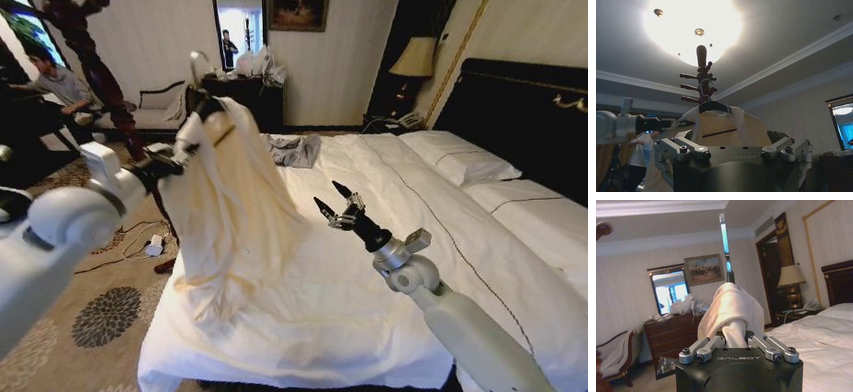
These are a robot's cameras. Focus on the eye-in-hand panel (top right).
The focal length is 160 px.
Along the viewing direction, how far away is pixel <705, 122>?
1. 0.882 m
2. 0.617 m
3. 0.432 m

2

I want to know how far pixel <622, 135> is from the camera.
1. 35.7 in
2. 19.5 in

2

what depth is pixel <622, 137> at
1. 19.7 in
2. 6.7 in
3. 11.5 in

1

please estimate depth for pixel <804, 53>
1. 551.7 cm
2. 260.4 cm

2

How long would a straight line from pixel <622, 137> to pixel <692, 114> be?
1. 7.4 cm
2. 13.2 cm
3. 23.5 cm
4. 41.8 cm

3

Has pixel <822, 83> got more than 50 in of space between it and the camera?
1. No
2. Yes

2

